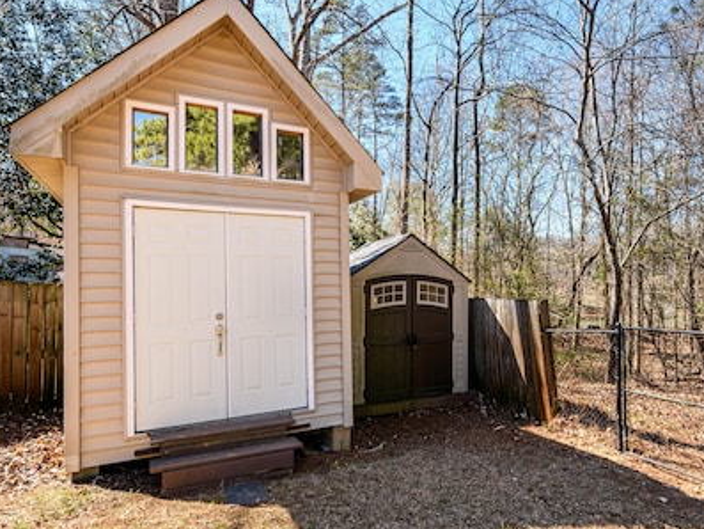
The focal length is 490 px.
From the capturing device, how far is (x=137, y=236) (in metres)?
4.70

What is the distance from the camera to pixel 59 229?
9088 mm

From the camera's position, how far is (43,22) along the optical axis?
29.4 ft

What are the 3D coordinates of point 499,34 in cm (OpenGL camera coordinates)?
(304, 465, -973)

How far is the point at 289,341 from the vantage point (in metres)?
5.14

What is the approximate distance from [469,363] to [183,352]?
4.31m

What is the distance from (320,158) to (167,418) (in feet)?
9.50

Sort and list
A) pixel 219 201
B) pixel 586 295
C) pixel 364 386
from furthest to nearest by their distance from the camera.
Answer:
pixel 586 295, pixel 364 386, pixel 219 201

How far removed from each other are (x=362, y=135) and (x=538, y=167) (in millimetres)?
6293

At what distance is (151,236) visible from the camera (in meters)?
4.74

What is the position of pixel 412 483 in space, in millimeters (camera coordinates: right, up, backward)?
(560, -1950, -4251)

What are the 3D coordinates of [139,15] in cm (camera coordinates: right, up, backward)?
(-332, 402, -882)

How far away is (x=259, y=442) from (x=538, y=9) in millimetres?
6785

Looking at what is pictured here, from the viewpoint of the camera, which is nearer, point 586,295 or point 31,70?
point 31,70

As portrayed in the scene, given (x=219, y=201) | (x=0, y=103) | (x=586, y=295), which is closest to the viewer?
(x=219, y=201)

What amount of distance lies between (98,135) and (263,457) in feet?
10.3

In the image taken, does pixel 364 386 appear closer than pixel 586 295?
Yes

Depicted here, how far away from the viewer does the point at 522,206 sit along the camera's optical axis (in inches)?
449

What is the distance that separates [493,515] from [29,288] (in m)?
6.19

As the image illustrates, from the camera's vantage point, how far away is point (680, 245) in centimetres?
755

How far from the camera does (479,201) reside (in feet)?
39.2

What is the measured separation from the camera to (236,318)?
4.95 m

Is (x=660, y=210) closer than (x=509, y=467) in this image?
No
